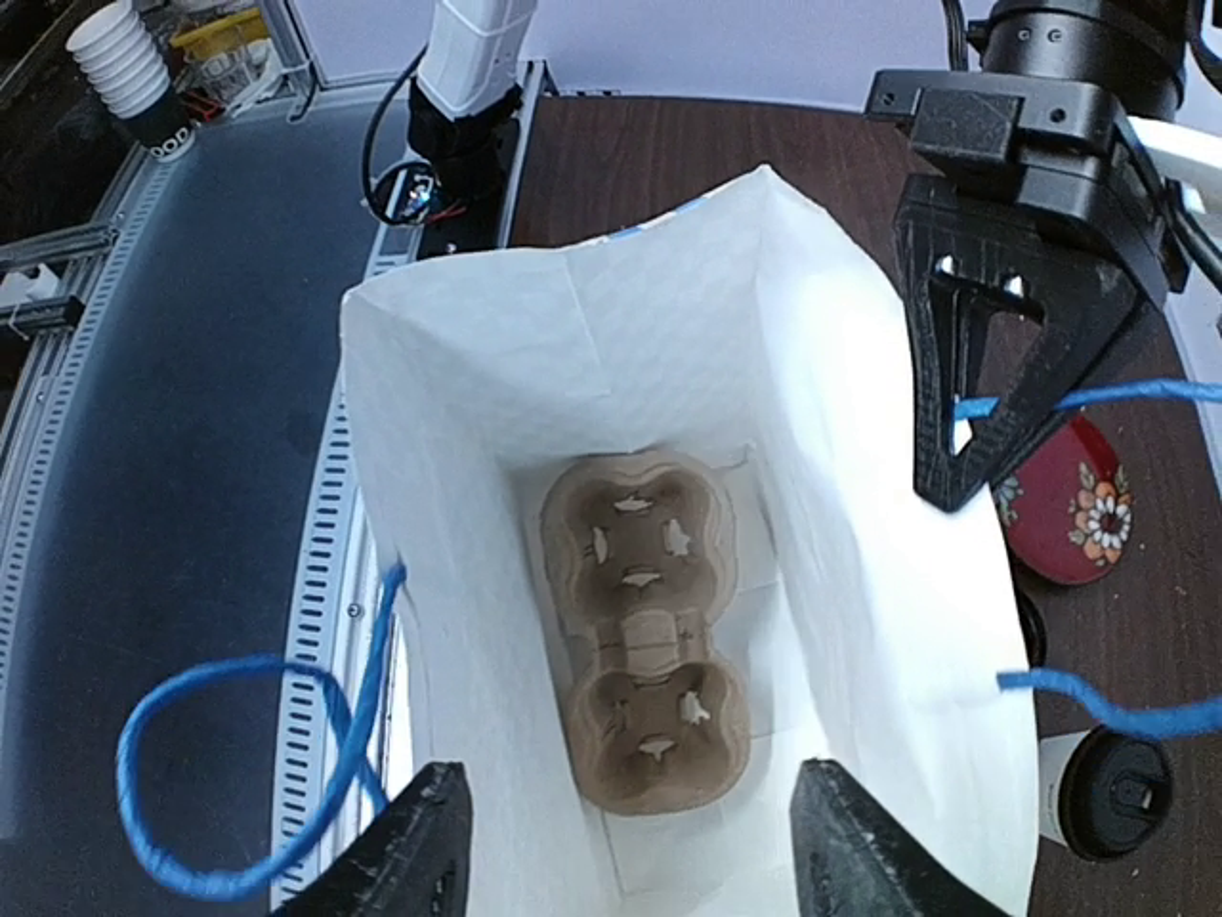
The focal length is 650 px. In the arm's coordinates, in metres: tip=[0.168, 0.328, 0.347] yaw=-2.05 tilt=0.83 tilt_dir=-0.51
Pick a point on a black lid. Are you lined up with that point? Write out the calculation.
Black lid: pixel (1117, 774)
Going straight down, the gripper lands at: (617, 746)
Offset right in the picture ≈ 0.287 m
Offset up in the picture ≈ -0.053 m
Picture right, in the arm's axes = (cos(yaw), sin(yaw)) = (cos(-2.05), sin(-2.05)) = (-0.461, -0.887)
Picture up, in the arm's axes = (-sin(yaw), cos(yaw)) = (0.887, -0.461)
Move = offset right × picture right + offset up × picture up = 0.287 × (-0.461, -0.887) + (-0.053) × (0.887, -0.461) = (-0.179, -0.230) m
Goal = tip + move = (0.168, 0.328) + (-0.179, -0.230) = (-0.011, 0.098) m
Length of the move = √((-0.179)² + (-0.230)²) = 0.291 m
Lined up (within 0.02 m)? 0.291 ≥ 0.02, so no
